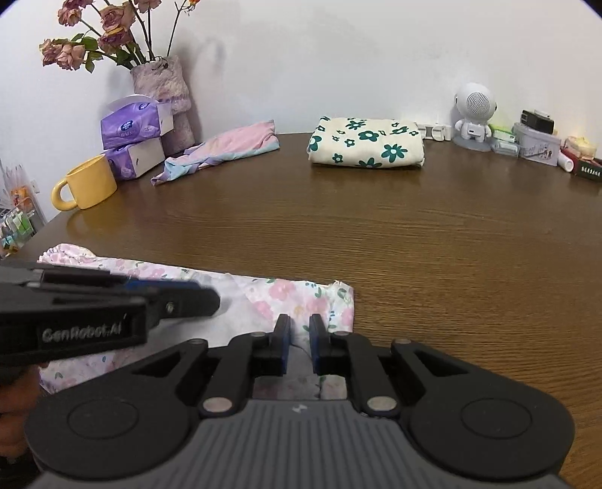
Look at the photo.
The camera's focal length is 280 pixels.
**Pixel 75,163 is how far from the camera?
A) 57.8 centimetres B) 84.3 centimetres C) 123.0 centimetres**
B) 84.3 centimetres

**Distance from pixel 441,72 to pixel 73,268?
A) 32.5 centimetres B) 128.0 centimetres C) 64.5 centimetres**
C) 64.5 centimetres

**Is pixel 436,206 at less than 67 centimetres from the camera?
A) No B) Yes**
B) Yes

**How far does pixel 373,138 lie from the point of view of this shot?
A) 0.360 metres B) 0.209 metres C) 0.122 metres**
A) 0.360 metres

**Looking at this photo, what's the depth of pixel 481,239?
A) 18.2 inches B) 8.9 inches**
B) 8.9 inches

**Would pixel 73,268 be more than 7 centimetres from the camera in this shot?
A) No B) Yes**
B) Yes

